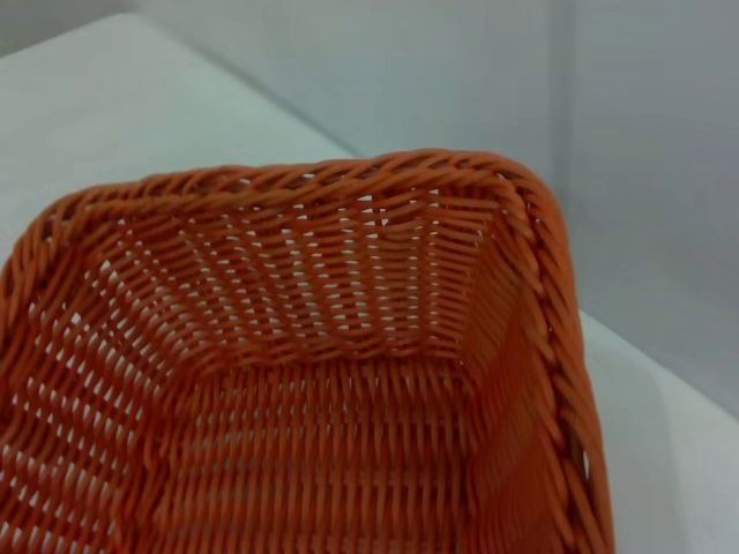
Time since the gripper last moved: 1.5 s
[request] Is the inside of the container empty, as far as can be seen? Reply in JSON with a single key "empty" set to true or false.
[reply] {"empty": true}
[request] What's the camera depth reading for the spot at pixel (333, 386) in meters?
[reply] 0.367 m
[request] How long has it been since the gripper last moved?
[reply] It has been 1.5 seconds since the gripper last moved.
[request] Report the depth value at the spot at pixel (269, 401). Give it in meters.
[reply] 0.364 m
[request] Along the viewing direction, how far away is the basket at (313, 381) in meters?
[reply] 0.370 m
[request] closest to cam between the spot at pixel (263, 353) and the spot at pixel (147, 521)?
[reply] the spot at pixel (147, 521)
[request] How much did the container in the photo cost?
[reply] The photo doesn't show what it cost, so I can't tell.
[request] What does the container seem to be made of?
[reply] It seems to be made of woven strands, like wicker or plastic rattan.
